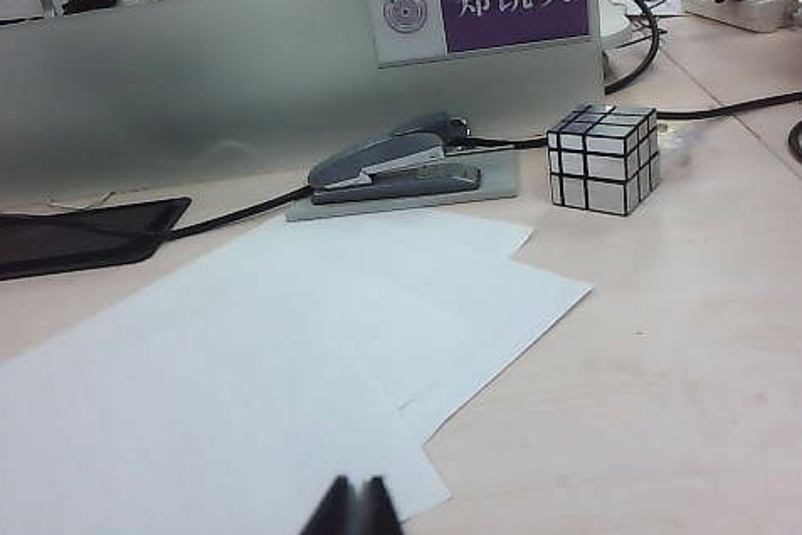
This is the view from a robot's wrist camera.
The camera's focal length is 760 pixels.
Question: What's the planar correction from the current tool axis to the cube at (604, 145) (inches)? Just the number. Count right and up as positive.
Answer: (+4.7, -6.3)

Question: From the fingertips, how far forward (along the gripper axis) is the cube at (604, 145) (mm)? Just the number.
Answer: 391

